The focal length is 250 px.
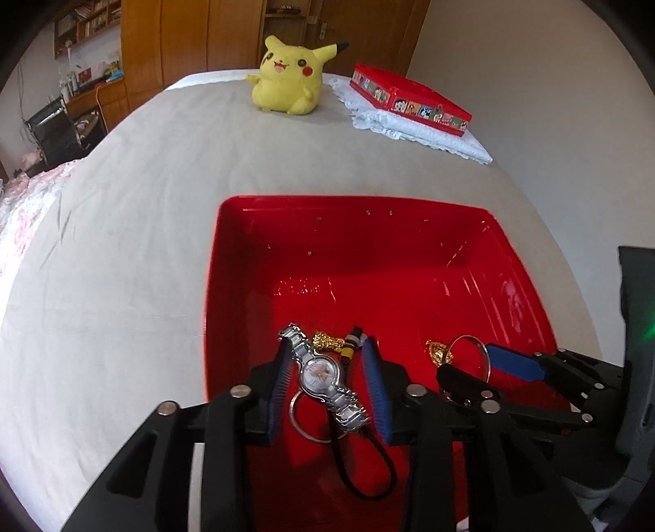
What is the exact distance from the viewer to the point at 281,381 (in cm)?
8.9

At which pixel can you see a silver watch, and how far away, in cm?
(323,378), 15.8 cm

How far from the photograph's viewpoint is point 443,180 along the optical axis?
358 mm

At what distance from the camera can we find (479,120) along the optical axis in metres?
1.073

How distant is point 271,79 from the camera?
0.319 m

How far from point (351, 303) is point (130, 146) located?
1.465ft

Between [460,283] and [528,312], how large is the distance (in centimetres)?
8.5

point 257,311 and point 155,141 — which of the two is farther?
point 155,141

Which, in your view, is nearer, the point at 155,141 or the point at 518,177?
the point at 155,141

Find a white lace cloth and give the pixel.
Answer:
(430, 134)

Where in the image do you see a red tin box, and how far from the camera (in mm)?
(253, 229), 188 mm

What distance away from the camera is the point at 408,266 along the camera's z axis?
0.241 m

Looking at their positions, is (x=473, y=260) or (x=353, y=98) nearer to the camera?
(x=473, y=260)

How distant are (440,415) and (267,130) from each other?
42.0cm

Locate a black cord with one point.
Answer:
(391, 464)

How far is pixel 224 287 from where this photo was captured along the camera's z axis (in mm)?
150

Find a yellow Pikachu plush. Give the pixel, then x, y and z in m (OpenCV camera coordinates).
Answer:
(287, 78), at (-0.067, -0.332, 0.314)

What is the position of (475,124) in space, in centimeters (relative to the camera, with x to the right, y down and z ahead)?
(90.4, -94.3, 111.8)

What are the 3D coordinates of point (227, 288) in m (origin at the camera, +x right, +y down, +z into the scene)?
(-0.066, 0.007, 0.158)

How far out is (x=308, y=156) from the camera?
1.038 ft

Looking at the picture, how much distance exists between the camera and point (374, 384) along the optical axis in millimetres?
86

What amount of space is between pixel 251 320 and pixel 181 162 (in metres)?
0.253
